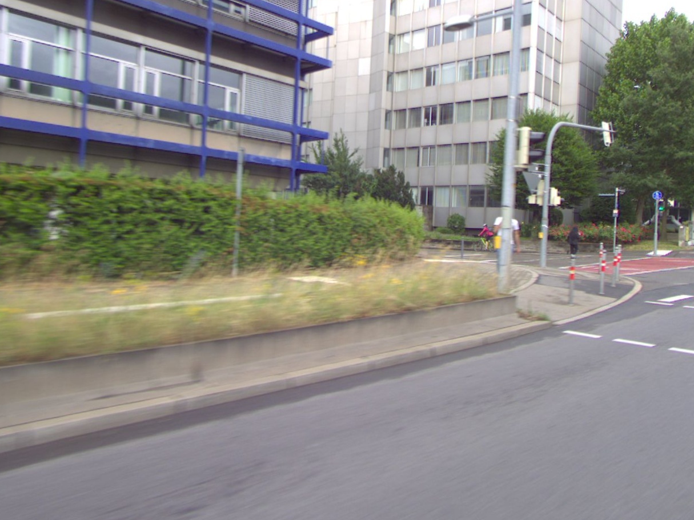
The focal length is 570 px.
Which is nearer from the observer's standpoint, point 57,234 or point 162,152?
point 57,234

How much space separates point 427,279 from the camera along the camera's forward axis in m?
8.08

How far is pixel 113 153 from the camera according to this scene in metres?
16.1

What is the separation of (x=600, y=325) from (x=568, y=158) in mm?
30299

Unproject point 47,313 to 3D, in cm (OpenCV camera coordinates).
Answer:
(-283, 48, 537)

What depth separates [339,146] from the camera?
4809cm

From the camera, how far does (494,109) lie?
4360 centimetres

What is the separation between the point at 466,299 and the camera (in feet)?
26.0

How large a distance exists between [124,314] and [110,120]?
12376mm

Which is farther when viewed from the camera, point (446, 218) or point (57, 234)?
point (446, 218)

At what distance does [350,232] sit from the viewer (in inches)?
623

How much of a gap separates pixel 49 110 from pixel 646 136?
117 feet

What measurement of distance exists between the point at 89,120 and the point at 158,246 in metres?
6.27

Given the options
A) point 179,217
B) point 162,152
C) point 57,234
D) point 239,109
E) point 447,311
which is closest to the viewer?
point 447,311

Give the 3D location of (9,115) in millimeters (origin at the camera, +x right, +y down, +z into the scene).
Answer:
(-8630, -3574, 14200)

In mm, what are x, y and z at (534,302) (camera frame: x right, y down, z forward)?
(3384, 725, 10352)

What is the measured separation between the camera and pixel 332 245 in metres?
15.1

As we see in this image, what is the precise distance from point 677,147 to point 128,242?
33699mm

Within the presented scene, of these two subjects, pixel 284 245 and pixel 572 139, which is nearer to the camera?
pixel 284 245

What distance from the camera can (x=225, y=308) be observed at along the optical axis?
5.95 metres

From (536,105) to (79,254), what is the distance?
37869 millimetres

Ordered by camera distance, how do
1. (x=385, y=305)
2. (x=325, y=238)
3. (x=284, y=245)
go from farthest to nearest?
1. (x=325, y=238)
2. (x=284, y=245)
3. (x=385, y=305)

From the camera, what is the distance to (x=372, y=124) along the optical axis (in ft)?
166
